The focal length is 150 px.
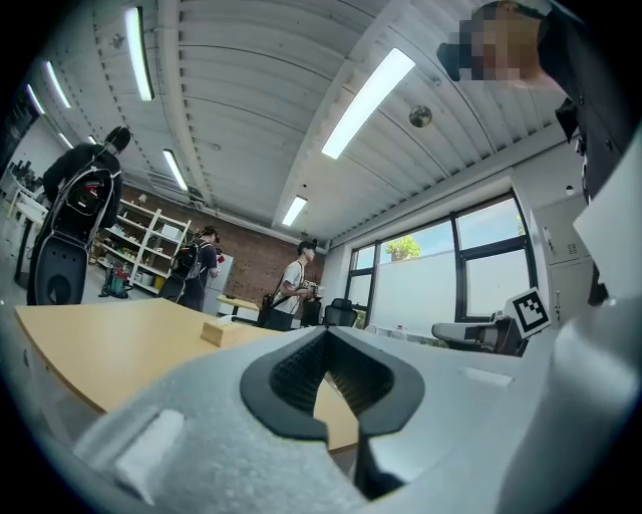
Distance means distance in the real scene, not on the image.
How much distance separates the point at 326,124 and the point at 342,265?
2.995 m

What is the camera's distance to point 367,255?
11.455 ft

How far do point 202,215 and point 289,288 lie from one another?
376.4 cm

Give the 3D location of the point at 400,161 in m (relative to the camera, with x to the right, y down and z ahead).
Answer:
(1.006, -1.174, 1.667)

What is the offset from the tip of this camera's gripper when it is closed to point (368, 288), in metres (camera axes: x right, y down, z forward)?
(0.944, 0.726, 2.933)

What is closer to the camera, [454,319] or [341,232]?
[454,319]

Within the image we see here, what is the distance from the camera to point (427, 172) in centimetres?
167.7

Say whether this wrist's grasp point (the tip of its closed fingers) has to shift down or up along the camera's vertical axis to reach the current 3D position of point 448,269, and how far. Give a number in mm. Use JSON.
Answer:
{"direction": "down", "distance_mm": 193}

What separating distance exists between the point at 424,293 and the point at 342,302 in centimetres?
123.0

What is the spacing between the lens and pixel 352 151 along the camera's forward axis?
5.642 ft

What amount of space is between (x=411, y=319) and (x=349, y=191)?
2.284 metres

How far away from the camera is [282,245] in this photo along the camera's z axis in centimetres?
417.7

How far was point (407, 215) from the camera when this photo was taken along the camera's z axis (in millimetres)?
2308

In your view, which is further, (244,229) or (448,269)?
(244,229)

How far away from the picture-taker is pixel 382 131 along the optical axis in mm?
1363

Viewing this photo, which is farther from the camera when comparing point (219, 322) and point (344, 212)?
point (344, 212)

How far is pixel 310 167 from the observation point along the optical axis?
2114 millimetres

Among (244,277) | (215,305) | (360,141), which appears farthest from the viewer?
(244,277)

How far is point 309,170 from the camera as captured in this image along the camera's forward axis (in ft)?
7.142

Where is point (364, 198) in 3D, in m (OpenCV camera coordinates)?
(0.730, -0.939, 2.534)

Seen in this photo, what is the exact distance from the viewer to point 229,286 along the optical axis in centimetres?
333.0

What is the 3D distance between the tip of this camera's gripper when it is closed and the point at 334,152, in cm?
170.0

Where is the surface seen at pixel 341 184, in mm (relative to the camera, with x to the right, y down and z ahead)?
(300, -1100, 2341)

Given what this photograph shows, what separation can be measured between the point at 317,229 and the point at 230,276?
8.481ft

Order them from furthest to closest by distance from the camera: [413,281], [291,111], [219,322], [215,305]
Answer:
[215,305] → [413,281] → [291,111] → [219,322]

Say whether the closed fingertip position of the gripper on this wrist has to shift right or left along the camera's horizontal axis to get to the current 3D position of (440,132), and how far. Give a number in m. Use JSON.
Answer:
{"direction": "right", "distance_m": 1.271}

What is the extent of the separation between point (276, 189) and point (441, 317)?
342.4 centimetres
